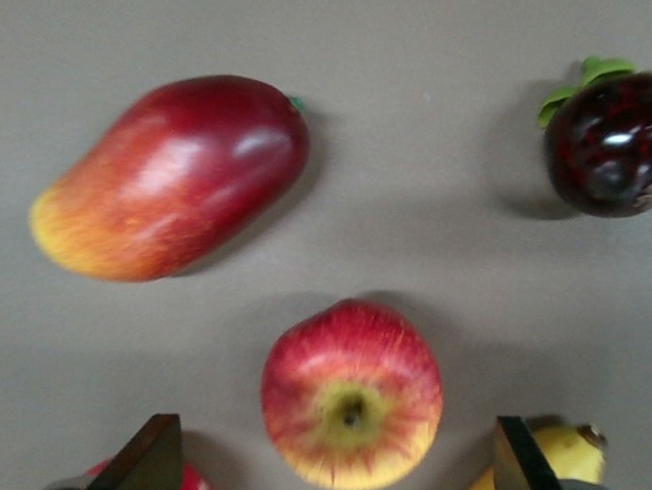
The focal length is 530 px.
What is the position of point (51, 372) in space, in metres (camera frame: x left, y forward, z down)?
(0.134, 0.272, 0.062)

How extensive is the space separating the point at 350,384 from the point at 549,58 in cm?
17.5

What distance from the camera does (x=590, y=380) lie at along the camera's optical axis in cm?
24.5

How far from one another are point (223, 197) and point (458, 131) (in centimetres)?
11.4

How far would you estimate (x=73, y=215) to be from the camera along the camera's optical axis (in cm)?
21.5

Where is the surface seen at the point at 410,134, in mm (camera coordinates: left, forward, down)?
(-40, 250, -52)

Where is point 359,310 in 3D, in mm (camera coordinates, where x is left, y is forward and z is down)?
(-13, 208, 25)

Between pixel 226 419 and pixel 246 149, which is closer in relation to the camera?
pixel 246 149

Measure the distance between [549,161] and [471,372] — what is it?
4.14 inches

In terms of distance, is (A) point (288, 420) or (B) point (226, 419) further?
(B) point (226, 419)

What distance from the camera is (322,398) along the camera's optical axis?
197 millimetres

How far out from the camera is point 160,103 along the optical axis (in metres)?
0.208

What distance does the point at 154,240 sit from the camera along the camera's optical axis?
0.213 meters

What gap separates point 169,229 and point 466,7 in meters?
0.168

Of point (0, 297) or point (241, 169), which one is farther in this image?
point (0, 297)

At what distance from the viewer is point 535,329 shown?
24.7 cm

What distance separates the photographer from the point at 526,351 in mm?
248

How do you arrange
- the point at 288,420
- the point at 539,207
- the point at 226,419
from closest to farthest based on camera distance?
the point at 288,420 < the point at 539,207 < the point at 226,419

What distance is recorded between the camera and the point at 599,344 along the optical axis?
0.244 metres

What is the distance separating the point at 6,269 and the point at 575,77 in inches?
11.37

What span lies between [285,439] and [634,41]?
0.234 m

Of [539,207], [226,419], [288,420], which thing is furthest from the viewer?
[226,419]

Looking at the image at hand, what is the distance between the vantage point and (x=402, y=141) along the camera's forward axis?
250 mm
